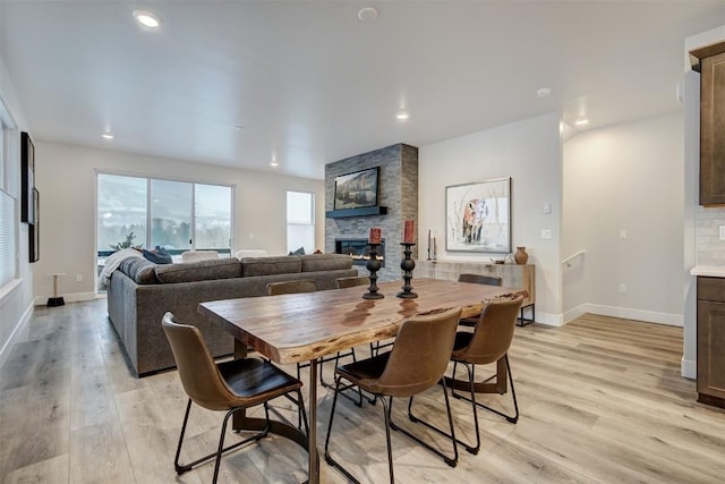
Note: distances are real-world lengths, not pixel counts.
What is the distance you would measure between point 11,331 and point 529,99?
19.3ft

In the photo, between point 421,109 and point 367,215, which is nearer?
point 421,109

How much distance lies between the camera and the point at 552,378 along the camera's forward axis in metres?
2.66

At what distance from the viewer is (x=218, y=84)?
3426mm

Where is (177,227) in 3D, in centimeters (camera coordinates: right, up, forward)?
(-374, 30, 685)

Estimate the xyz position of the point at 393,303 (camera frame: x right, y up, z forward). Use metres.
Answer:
(0.18, -0.35, 1.96)

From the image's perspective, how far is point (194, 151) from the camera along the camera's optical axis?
6117 mm

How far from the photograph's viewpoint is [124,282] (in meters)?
3.14

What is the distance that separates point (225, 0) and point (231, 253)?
19.8 ft

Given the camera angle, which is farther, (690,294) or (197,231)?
(197,231)

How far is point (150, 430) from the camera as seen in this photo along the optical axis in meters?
1.94

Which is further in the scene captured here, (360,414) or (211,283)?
(211,283)

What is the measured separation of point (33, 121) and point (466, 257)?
6.25 m

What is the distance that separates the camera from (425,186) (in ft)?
18.6

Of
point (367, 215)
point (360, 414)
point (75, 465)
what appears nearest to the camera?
point (75, 465)

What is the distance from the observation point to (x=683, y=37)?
262 centimetres

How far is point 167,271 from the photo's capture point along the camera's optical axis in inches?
109

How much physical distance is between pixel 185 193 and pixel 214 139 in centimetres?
213

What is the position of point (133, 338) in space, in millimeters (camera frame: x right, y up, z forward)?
(-1830, -768, 2705)

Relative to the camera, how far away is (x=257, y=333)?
1332mm

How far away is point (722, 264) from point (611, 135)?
2.80 meters

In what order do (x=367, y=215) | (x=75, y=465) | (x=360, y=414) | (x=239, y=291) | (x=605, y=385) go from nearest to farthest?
(x=75, y=465), (x=360, y=414), (x=605, y=385), (x=239, y=291), (x=367, y=215)

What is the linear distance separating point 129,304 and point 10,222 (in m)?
1.96
